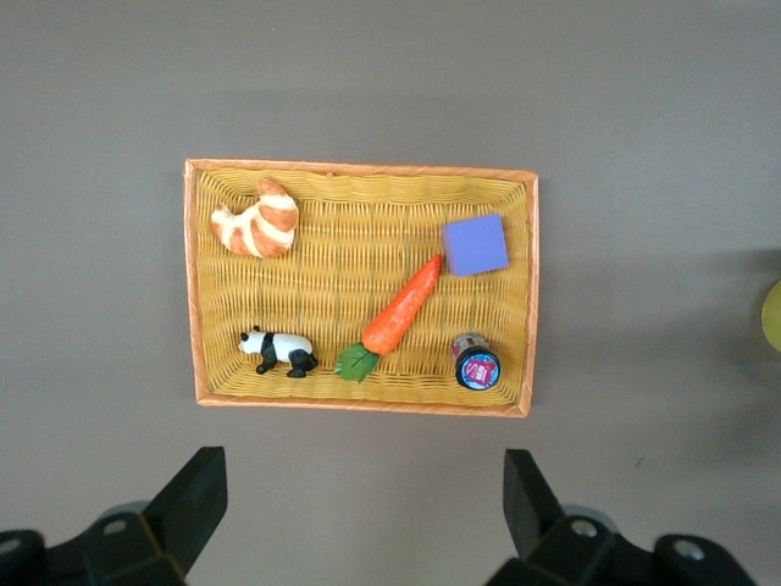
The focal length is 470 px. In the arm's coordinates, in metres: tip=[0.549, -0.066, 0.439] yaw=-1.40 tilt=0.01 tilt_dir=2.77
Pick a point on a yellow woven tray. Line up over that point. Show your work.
Yellow woven tray: pixel (343, 274)
Where the gripper would land: (387, 318)
Gap right in the image ≈ -0.055 m
Gap up in the image ≈ 0.053 m
Image right, in the arm's axes = (cos(yaw), sin(yaw)) = (cos(-1.40), sin(-1.40)) = (0.170, -0.985)
Image up, in the arm's axes = (-sin(yaw), cos(yaw)) = (0.985, 0.170)
Move = gap right * image right + gap up * image up = -0.055 * (0.170, -0.985) + 0.053 * (0.985, 0.170) = (0.043, 0.063) m
Target = tip + move = (0.549, -0.066) + (0.043, 0.063) = (0.592, -0.003) m
Distance to move = sqrt(0.043^2 + 0.063^2) = 0.076 m
Lined up already (within 0.02 m)? 0.076 >= 0.02, so no
